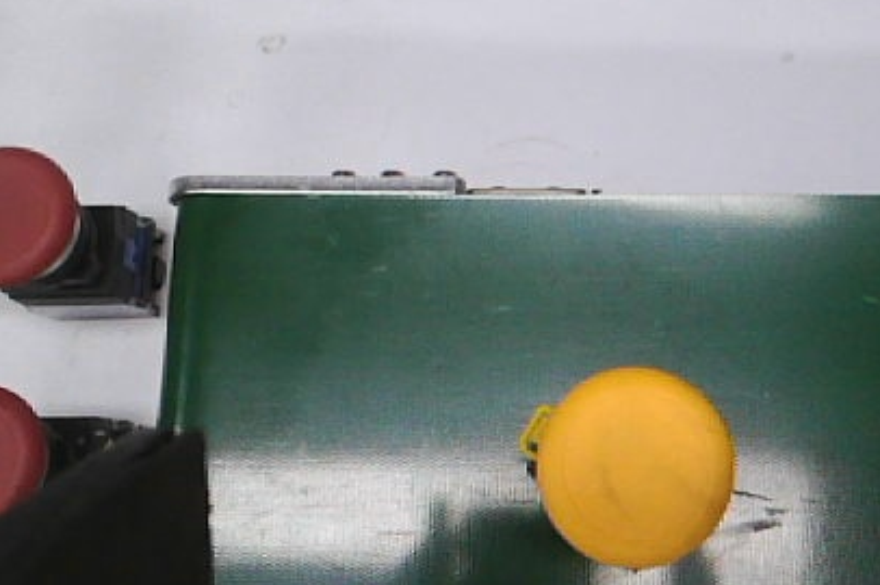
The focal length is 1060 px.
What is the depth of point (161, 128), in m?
0.359
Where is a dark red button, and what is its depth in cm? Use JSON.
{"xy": [5, 211], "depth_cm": 27.5}
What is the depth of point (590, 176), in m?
0.360
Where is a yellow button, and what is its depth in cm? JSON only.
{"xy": [636, 447], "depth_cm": 17.3}
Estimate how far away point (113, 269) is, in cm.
31.0
